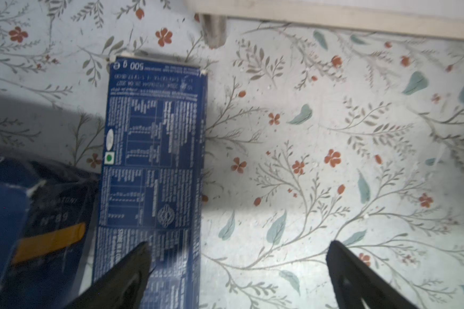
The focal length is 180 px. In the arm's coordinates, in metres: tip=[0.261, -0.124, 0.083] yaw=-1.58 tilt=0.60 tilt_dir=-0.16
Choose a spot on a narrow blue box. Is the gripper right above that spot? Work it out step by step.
Narrow blue box: at (150, 183)
Going straight down, the gripper lands at: (231, 217)
Gap right in the image ≈ -0.060 m
Gap up in the image ≈ 0.031 m
Image right, in the arm's axes = (cos(yaw), sin(yaw)) = (cos(-1.58), sin(-1.58)) = (-0.009, -1.000)
Image up, in the arm's axes = (-sin(yaw), cos(yaw)) = (1.000, -0.009)
Move = gap right × image right + gap up × image up = -0.060 × (-0.009, -1.000) + 0.031 × (1.000, -0.009) = (0.032, 0.060) m
New position = tip + move = (0.261, -0.124) + (0.032, 0.060) = (0.293, -0.064) m
Length of the move = √(0.032² + 0.060²) = 0.068 m
Lined up (within 0.02 m)? 0.068 ≥ 0.02, so no
